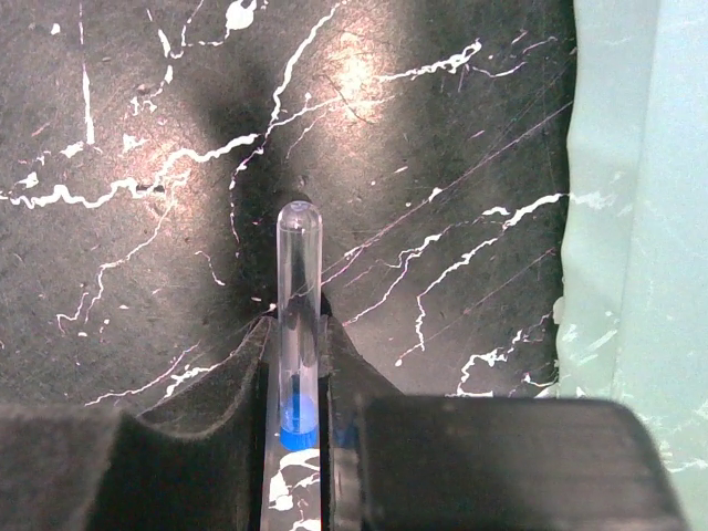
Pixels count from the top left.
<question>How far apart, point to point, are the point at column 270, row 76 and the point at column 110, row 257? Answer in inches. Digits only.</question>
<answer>2.7</answer>
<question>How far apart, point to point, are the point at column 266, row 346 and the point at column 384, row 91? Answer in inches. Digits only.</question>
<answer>2.8</answer>
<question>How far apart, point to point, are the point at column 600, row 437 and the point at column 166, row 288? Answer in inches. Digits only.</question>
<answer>5.1</answer>
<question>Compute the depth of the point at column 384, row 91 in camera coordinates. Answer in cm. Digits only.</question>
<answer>12.5</answer>
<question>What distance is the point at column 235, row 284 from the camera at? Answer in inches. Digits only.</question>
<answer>5.6</answer>
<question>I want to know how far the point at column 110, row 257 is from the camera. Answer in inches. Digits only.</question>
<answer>5.2</answer>
